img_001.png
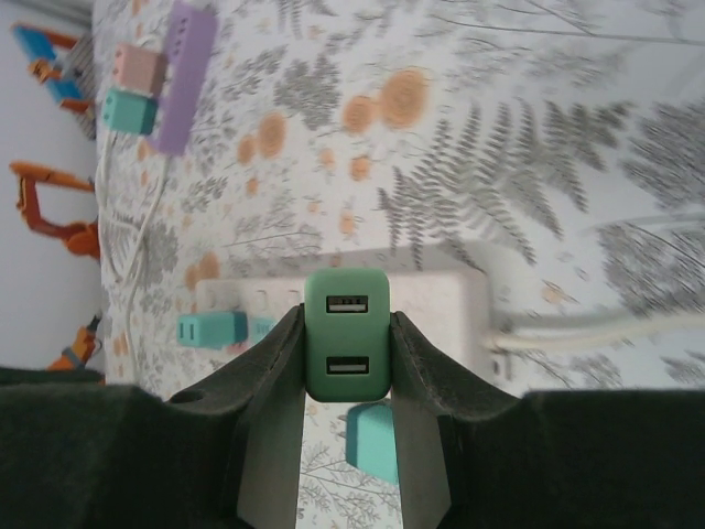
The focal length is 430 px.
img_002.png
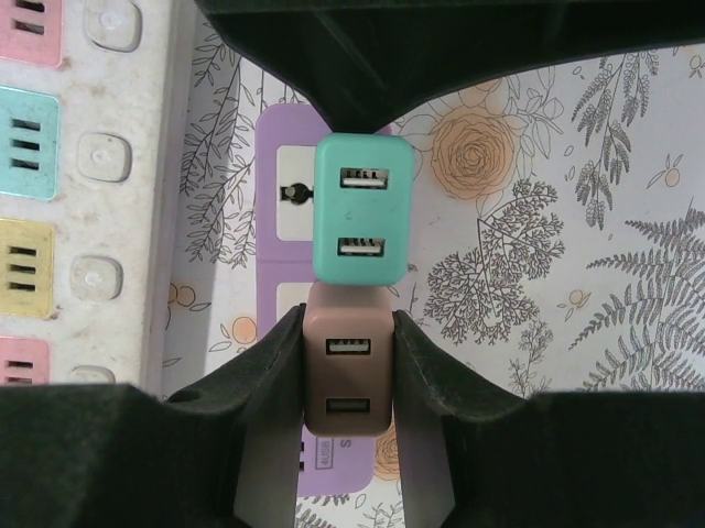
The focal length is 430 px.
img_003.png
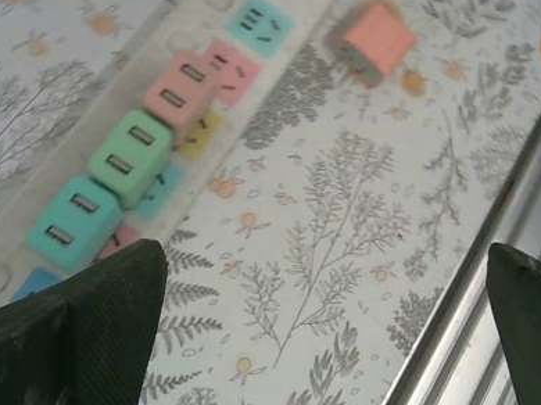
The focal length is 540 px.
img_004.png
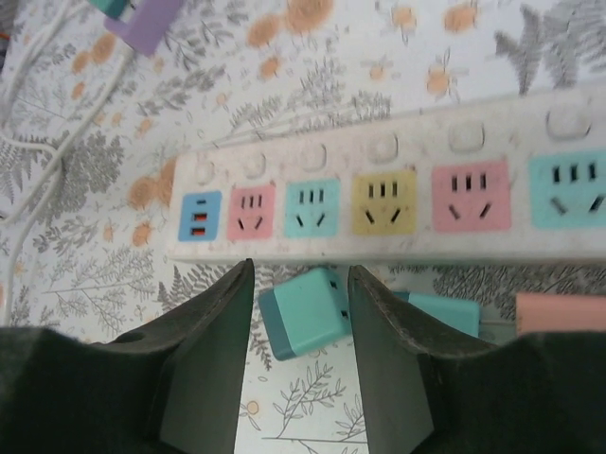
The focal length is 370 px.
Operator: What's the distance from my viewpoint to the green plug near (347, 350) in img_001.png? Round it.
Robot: 5 inches
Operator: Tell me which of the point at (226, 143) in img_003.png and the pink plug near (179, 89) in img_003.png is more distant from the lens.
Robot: The point at (226, 143) in img_003.png
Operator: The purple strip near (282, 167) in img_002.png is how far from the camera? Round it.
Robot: 6 inches
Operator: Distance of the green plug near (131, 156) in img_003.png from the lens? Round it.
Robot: 11 inches
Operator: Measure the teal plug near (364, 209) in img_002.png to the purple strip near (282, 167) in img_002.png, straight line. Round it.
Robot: 2 inches
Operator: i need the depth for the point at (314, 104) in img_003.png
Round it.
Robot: 15 inches
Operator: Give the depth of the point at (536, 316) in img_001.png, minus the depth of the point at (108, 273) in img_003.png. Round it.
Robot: 5 inches
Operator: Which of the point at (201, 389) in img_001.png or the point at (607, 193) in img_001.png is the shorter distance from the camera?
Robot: The point at (201, 389) in img_001.png
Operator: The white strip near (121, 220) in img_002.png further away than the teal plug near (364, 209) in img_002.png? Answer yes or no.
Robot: Yes
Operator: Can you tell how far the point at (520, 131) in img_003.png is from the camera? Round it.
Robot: 16 inches
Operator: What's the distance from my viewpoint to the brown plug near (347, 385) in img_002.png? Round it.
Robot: 5 inches
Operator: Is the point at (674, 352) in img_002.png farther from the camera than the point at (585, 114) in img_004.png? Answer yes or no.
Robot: Yes
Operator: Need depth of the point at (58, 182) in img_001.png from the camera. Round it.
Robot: 29 inches
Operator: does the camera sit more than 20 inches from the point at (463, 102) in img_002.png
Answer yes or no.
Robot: No
